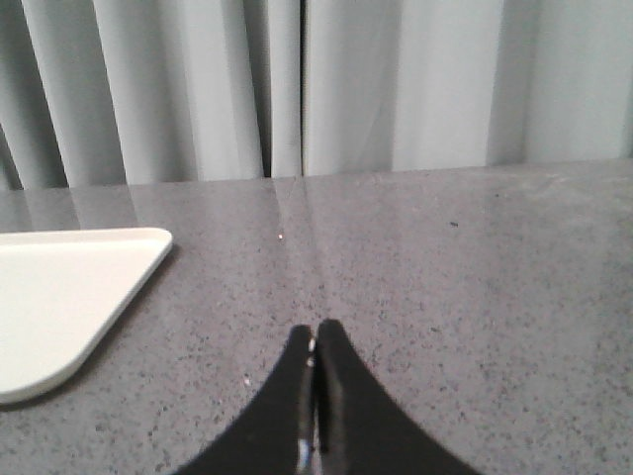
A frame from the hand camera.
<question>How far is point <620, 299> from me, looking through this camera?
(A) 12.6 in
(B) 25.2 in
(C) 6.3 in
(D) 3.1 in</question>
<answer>A</answer>
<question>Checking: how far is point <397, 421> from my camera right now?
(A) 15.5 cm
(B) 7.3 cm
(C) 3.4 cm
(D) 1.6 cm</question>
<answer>B</answer>
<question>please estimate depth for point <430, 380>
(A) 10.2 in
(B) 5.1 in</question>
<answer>A</answer>
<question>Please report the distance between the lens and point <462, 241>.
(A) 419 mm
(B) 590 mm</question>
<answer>A</answer>
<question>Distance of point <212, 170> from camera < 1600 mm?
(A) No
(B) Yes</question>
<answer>B</answer>
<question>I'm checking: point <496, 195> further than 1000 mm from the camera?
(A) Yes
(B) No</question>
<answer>B</answer>
